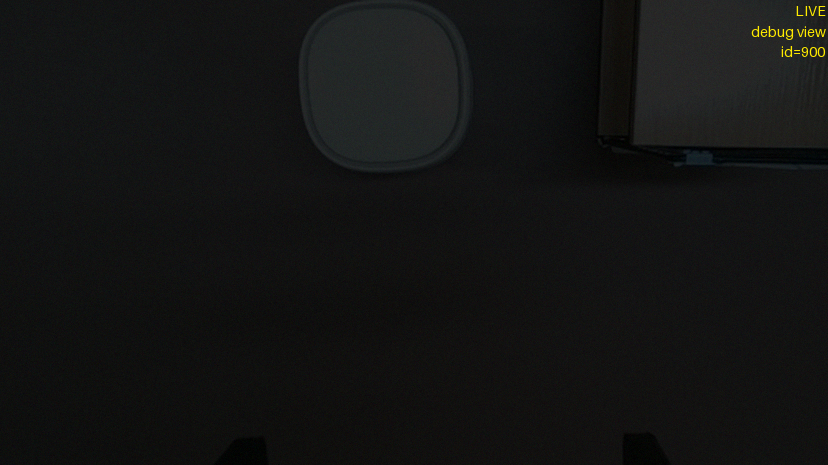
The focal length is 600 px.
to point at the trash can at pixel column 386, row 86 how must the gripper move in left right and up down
About 0.071 metres left and 0.118 metres up.
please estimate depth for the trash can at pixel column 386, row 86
Roughly 0.461 metres.
